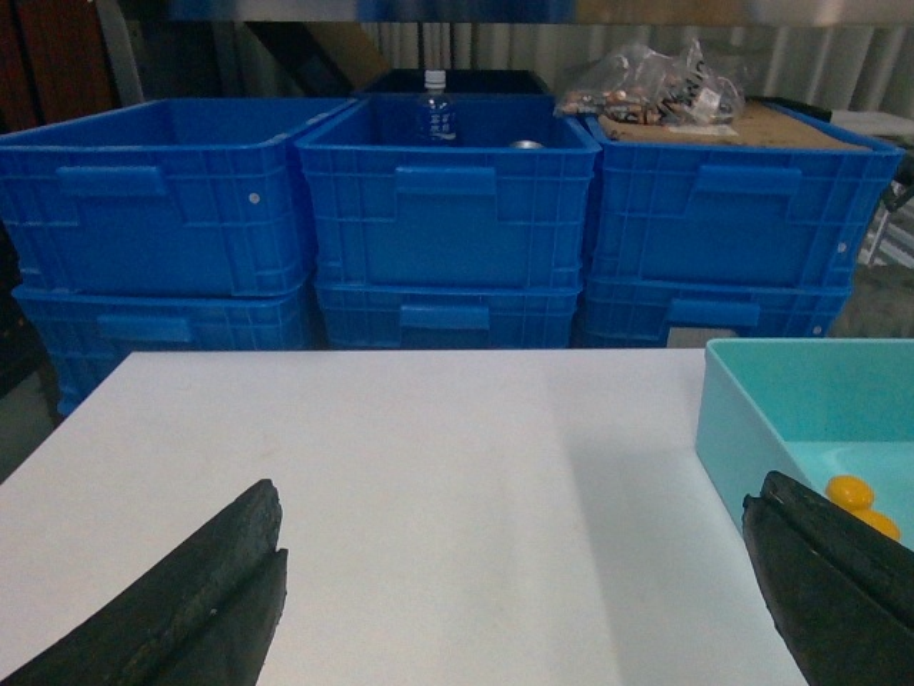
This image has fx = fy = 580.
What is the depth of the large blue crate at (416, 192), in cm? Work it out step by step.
Actual span ≈ 28.5 cm
Edges: (312, 192), (586, 192)
Span in the image = 586 − 312 = 274 px
Distance from the camera = focal length × actual span / span in the image = 580 × 28.5 / 274 = 60.3 cm
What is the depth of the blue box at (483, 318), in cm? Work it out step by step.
Actual span ≈ 28.8 cm
Edges: (324, 314), (571, 321)
Span in the image = √((571 − 324)² + (321 − 314)²) = 247 px
Distance from the camera = focal length × actual span / span in the image = 580 × 28.8 / 247 = 67.6 cm
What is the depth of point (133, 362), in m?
0.604
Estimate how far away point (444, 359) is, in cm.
61.4
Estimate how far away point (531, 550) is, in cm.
39.6
